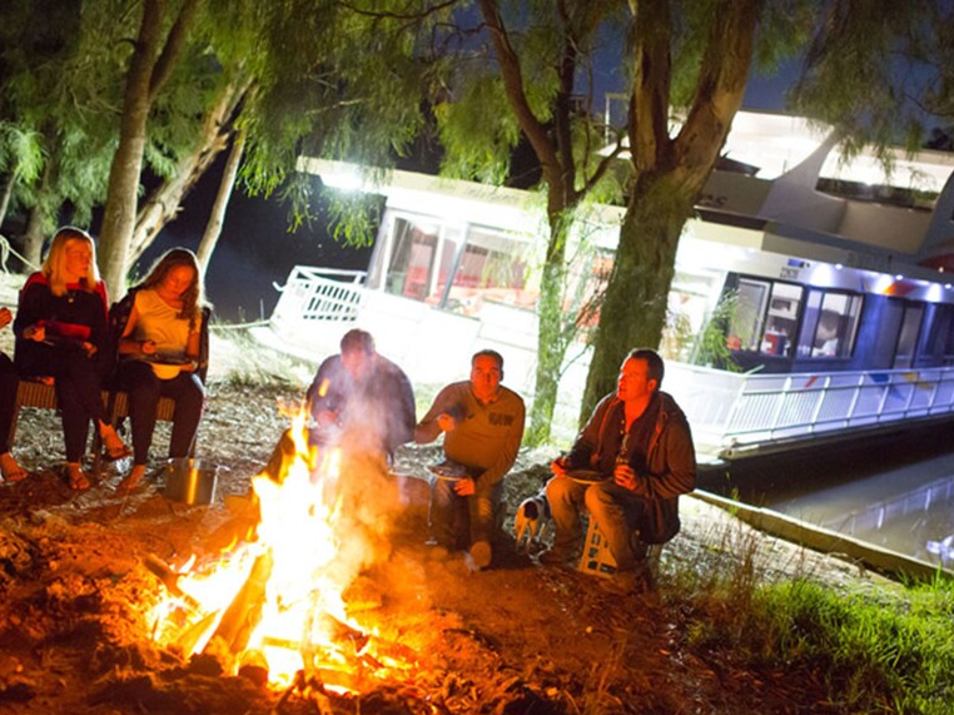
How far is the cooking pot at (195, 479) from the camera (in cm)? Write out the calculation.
Opposite edges: (164, 482), (217, 482)
Actual size ≈ 31.9 cm
Apparent size = 217 − 164 = 53 px
Focal length ≈ 980 px
Depth = focal length × actual size / apparent size = 980 × 31.9 / 53 = 589.8 cm
